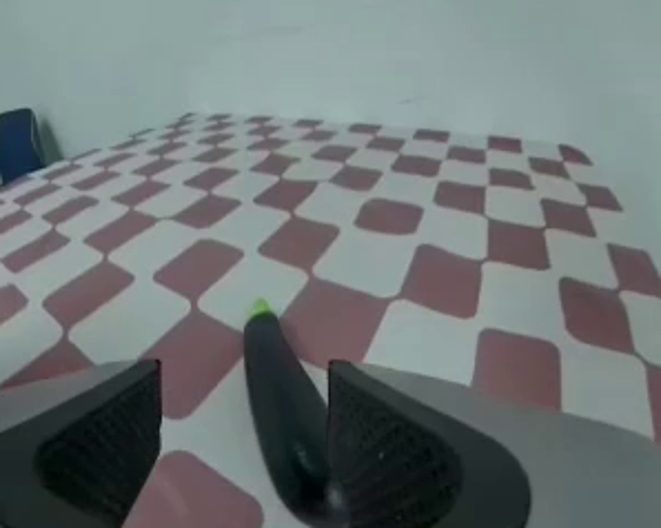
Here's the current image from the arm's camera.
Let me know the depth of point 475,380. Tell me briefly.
Approximately 22.5 cm.
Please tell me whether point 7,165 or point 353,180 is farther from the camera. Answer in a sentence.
Point 7,165 sits farther back.
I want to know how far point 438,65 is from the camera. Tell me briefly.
Estimated at 58.8 cm.
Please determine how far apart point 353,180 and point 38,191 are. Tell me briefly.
Looks like 54.2 cm.
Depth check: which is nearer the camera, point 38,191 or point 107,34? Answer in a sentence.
Point 38,191 is closer to the camera.
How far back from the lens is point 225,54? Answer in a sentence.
That's 71.4 cm.
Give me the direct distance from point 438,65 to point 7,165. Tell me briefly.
About 192.2 cm, straight-line.
